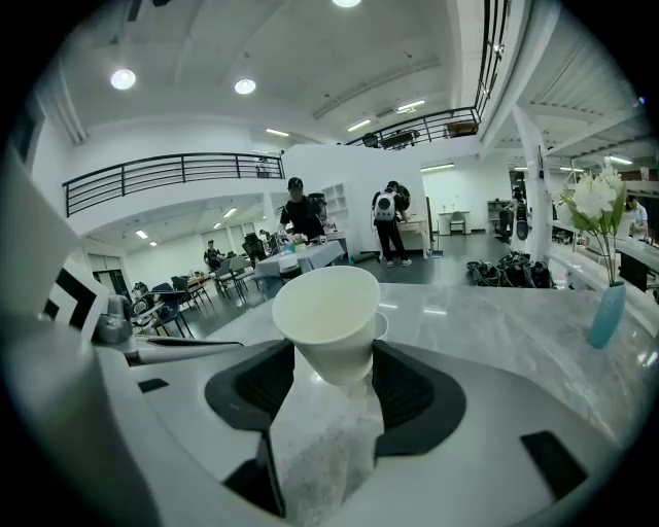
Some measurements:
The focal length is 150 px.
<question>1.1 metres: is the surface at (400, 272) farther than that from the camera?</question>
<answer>Yes.</answer>
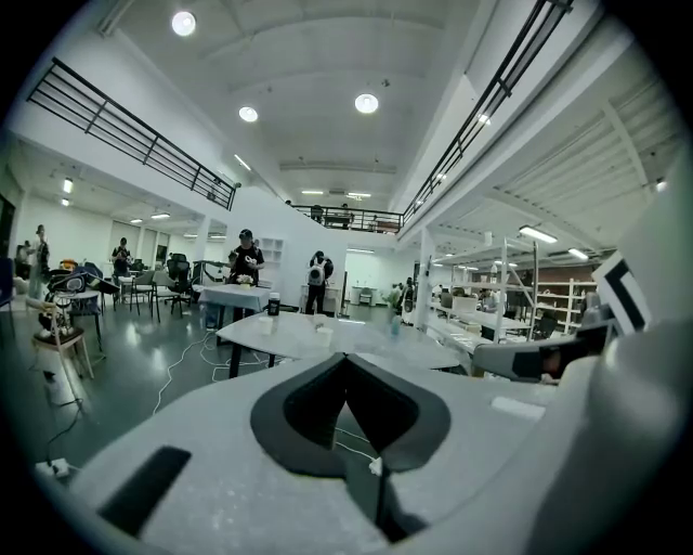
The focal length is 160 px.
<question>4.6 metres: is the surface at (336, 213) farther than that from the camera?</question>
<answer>Yes.</answer>
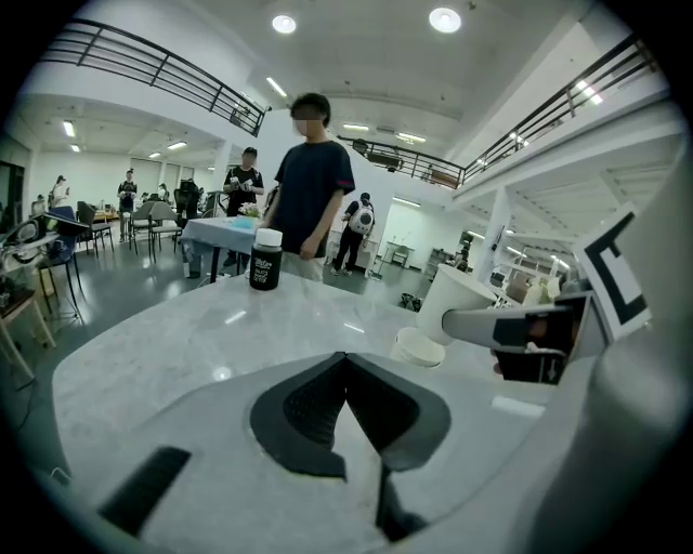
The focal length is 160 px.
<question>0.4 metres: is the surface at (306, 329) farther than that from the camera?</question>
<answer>No.</answer>
